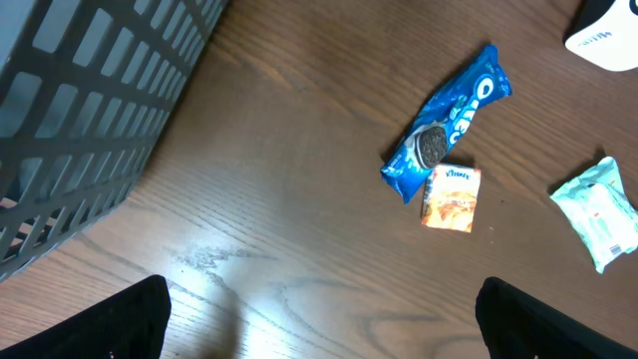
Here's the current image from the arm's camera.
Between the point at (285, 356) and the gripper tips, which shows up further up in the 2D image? the gripper tips
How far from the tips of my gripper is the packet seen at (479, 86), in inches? 12.7 in
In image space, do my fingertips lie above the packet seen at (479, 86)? no
